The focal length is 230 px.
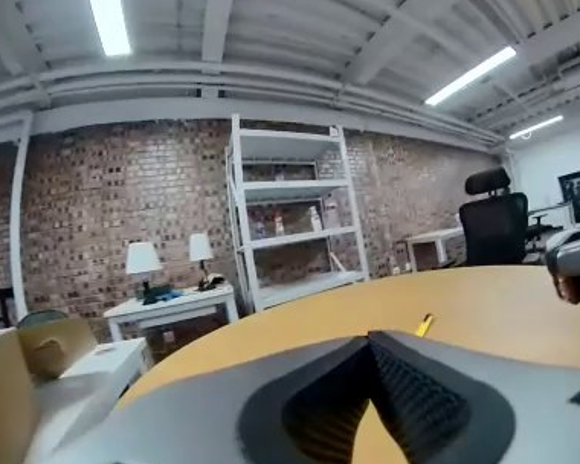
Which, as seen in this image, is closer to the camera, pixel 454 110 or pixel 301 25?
pixel 301 25

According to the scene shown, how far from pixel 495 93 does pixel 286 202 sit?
381.3 centimetres

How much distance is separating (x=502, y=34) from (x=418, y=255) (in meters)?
3.12

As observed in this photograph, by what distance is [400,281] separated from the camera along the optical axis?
0.75 metres

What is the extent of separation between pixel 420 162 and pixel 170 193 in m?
3.38

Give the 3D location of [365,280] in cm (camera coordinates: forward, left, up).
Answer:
(191.2, -64.1, -43.0)

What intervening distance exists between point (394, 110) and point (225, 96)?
211.3 cm

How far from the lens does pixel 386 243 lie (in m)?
2.80

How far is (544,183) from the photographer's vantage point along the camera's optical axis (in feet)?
8.68

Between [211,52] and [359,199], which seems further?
[359,199]

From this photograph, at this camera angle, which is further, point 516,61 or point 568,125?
point 568,125

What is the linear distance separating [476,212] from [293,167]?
184.5 centimetres

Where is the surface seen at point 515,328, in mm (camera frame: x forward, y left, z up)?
(231, -333, -164)

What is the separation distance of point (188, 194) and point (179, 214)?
0.20m

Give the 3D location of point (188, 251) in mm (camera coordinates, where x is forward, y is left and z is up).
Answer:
(2110, 913, -171)

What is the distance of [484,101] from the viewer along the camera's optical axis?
8.698ft

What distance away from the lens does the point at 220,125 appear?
2295 millimetres

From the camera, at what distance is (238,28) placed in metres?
1.73

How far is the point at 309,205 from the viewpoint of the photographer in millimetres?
2470

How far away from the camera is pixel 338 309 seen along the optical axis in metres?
0.65

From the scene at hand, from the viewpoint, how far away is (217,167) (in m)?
2.26
